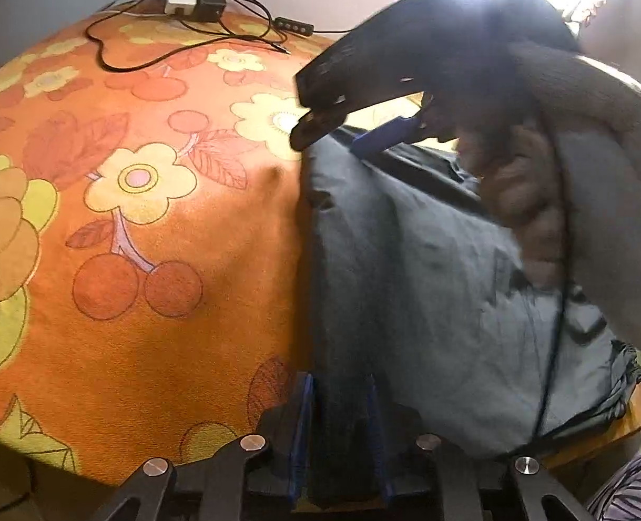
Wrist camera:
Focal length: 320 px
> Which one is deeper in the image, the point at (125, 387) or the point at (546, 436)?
point at (546, 436)
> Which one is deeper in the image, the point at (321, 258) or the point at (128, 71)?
point at (128, 71)
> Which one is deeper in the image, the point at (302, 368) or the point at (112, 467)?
point at (302, 368)
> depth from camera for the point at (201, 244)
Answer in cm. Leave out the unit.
15.5
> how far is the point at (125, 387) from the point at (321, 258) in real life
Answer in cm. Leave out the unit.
10.2
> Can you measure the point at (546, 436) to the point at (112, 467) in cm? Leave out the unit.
24.1
